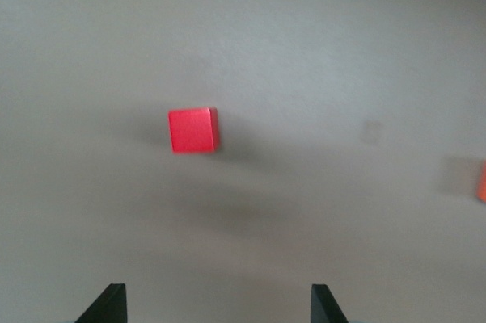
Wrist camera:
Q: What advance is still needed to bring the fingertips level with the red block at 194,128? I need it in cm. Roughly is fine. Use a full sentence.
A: The forward offset of the red block at 194,128 from the gripper's fingertips along the gripper's pointing direction is 19 centimeters.
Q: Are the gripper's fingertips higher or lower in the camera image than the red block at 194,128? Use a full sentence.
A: In the camera image, the gripper's fingertips appear lower than the red block at 194,128.
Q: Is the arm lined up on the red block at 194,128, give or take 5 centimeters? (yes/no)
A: No.
